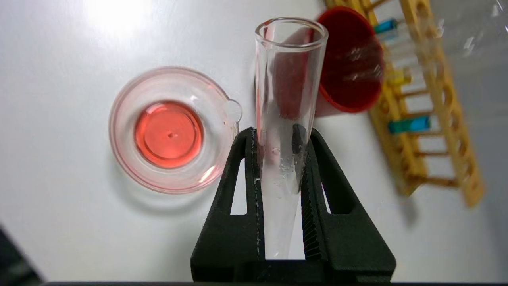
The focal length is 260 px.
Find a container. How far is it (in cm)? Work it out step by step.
Location: (172, 129)
Opposite edges: (147, 187), (194, 70)
Span in pixels = √((194 − 147)² + (187 − 70)²) = 126 px
Actual span ≈ 10.5 cm
Distance from the camera = focal length × actual span / span in pixels = 260 × 10.5 / 126 = 21.7 cm
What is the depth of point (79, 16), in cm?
18.3
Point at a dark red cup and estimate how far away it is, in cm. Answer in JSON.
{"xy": [351, 59], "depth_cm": 22.5}
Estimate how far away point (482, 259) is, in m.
0.49
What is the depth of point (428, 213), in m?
0.40
